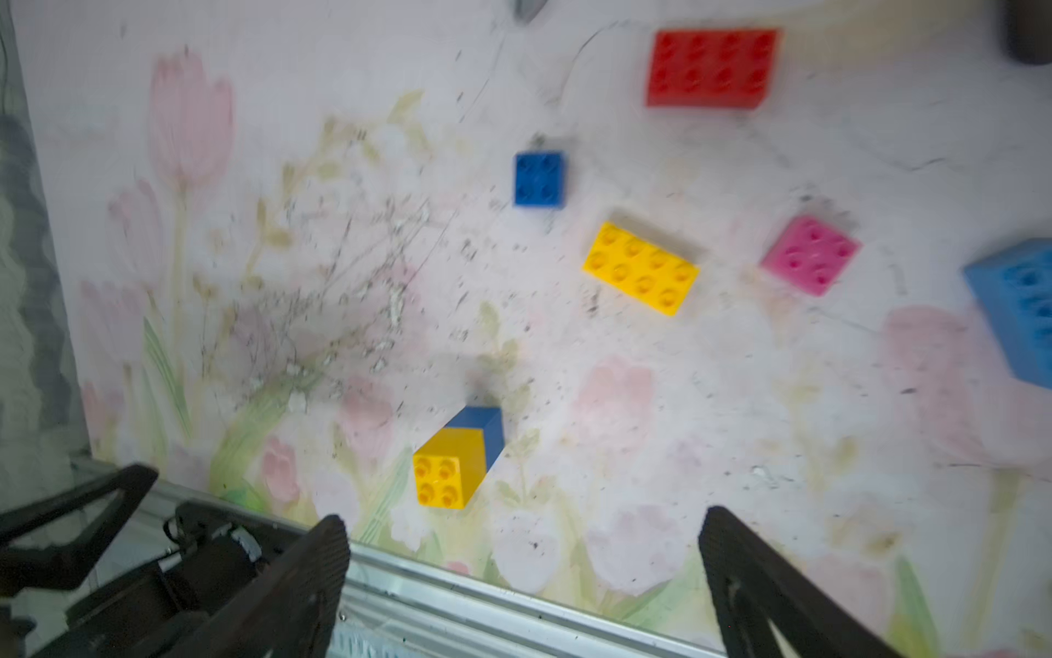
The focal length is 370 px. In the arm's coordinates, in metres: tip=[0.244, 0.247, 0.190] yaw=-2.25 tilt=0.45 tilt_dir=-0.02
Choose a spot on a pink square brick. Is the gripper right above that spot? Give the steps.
Pink square brick: at (812, 252)
Going straight down, the gripper lands at: (593, 369)
Offset right in the picture ≈ 0.119 m
Offset up in the picture ≈ 0.075 m
Picture right, in the arm's axes = (cos(yaw), sin(yaw)) = (cos(-2.25), sin(-2.25)) = (-0.628, -0.778)
Picture up, in the arm's axes = (-sin(yaw), cos(yaw)) = (0.778, -0.628)
Move = offset right × picture right + offset up × picture up = 0.119 × (-0.628, -0.778) + 0.075 × (0.778, -0.628) = (-0.016, -0.140) m
New position = tip + move = (0.244, 0.247) + (-0.016, -0.140) = (0.228, 0.107) m
Distance to move = √((-0.016)² + (-0.140)²) = 0.141 m
Lined up (within 0.02 m)? 0.141 ≥ 0.02, so no
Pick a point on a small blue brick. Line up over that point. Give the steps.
Small blue brick: at (538, 165)
Going straight down, the gripper lands at: (593, 369)
Offset right in the picture ≈ -0.036 m
Offset up in the picture ≈ 0.128 m
Picture right, in the arm's axes = (cos(yaw), sin(yaw)) = (cos(-2.25), sin(-2.25)) = (-0.628, -0.778)
Picture up, in the arm's axes = (-sin(yaw), cos(yaw)) = (0.778, -0.628)
Move = offset right × picture right + offset up × picture up = -0.036 × (-0.628, -0.778) + 0.128 × (0.778, -0.628) = (0.122, -0.052) m
New position = tip + move = (0.244, 0.247) + (0.122, -0.052) = (0.366, 0.195) m
Distance to move = √(0.122² + (-0.052)²) = 0.133 m
Lined up already (within 0.02 m)? 0.133 ≥ 0.02, so no
